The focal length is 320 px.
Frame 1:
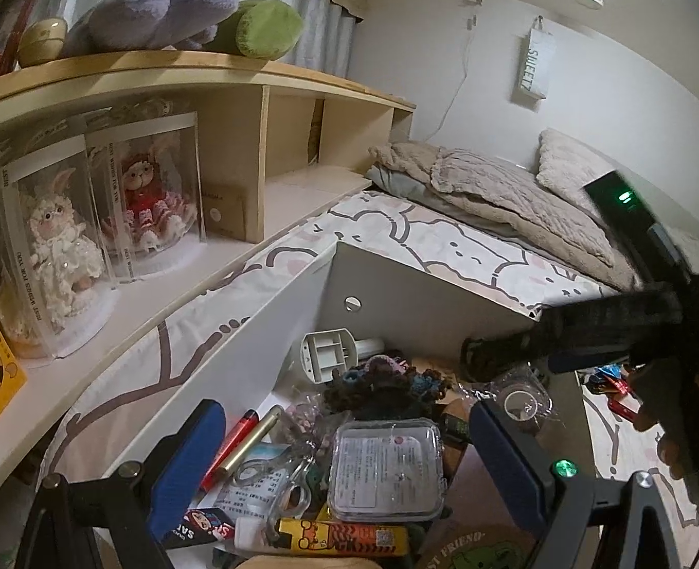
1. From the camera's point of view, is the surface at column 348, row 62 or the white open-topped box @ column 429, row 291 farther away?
surface at column 348, row 62
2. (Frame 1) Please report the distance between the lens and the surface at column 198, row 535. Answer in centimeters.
11.6
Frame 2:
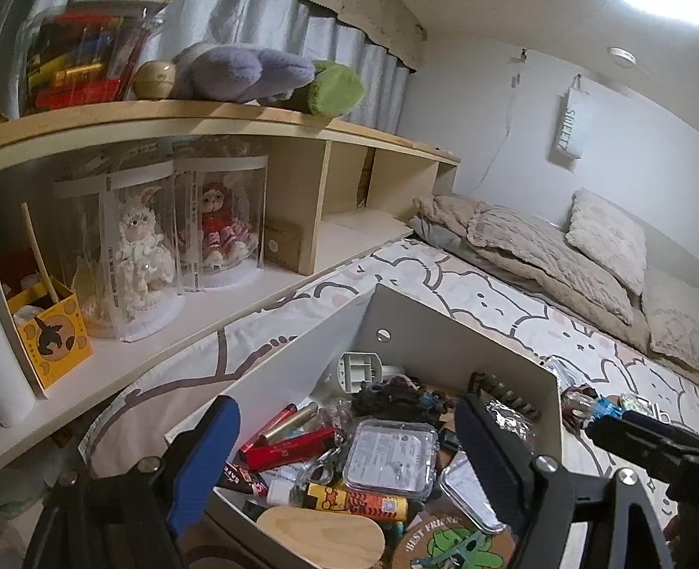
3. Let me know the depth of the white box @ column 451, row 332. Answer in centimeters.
36.3
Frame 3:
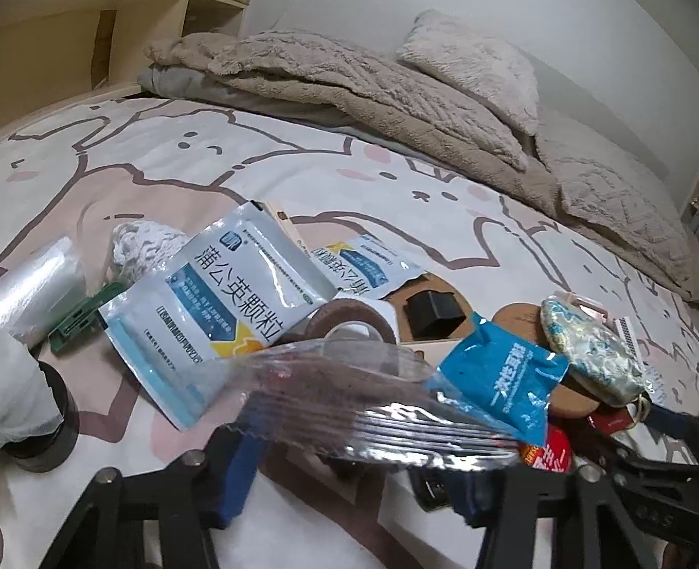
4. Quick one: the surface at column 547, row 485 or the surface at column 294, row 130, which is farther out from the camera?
surface at column 294, row 130
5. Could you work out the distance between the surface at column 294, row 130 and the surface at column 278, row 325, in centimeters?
40.9
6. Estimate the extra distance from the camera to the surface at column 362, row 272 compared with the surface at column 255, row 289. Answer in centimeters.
7.3
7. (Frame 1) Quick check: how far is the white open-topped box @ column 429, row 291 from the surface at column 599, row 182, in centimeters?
19.5
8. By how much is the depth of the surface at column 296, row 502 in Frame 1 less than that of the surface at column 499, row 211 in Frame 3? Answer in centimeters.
26.9
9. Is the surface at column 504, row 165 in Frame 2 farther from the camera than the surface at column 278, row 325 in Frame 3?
Yes
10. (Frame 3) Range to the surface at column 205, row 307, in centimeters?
13.0
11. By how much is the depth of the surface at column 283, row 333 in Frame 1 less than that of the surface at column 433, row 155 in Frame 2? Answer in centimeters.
70.9
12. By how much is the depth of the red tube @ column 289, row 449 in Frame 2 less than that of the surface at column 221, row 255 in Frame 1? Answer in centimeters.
20.4
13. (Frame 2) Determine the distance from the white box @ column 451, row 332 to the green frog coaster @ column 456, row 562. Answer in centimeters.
26.0
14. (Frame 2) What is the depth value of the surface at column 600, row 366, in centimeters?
58.0
